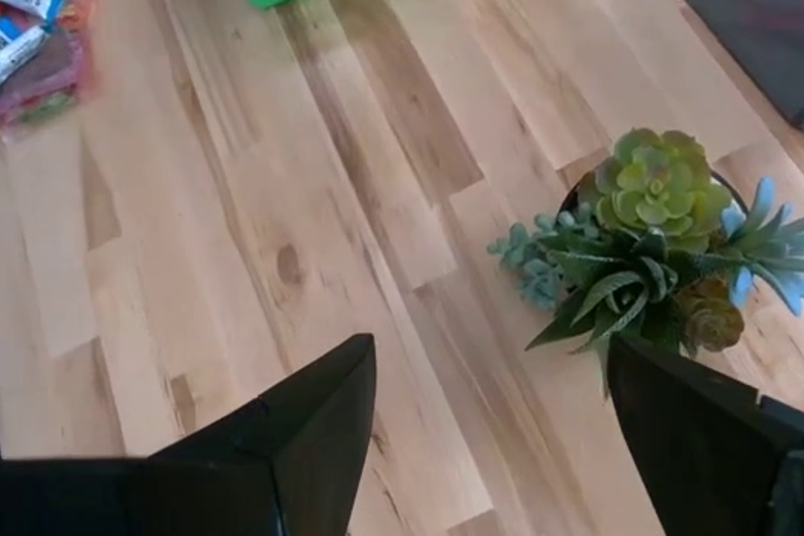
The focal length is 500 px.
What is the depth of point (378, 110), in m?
0.377
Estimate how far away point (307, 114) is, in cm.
38.6
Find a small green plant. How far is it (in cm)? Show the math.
Position in the image: (658, 239)
Opposite edges: (591, 171), (732, 346)
Span in pixels = sqrt((732 - 591)^2 + (346 - 171)^2) = 225 px
True span ≈ 11.1 cm
Distance from the camera = focal length * true span / span in pixels = 500 * 11.1 / 225 = 24.7 cm
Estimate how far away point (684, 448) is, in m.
0.077
